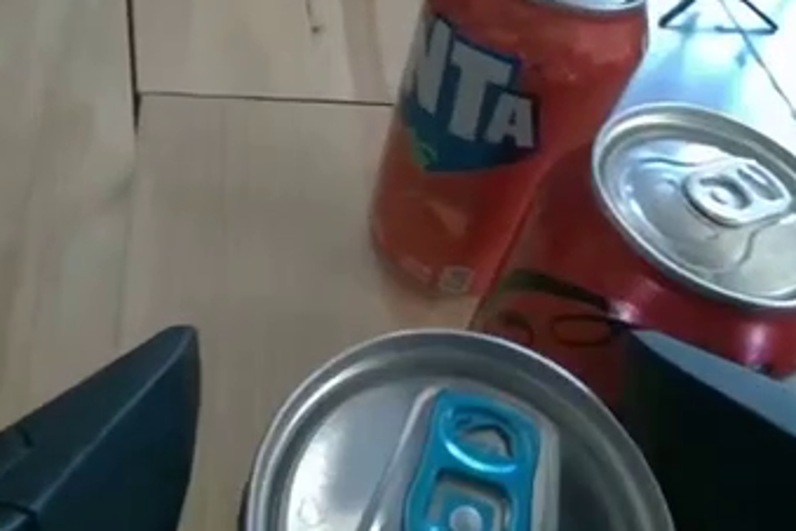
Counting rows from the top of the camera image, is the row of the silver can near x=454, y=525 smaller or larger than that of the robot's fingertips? The row number is larger for the silver can near x=454, y=525.
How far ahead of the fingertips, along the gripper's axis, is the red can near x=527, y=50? Around 10.4 centimeters forward.
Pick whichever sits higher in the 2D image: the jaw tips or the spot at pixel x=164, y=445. The jaw tips are higher in the 2D image.
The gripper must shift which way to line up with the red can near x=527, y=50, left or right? For the red can near x=527, y=50, it's right.
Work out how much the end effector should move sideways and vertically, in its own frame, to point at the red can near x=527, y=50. You'd move 3.2 centimeters right and 3.0 centimeters up.
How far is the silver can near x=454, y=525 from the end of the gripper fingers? The gap is 2.7 centimeters.
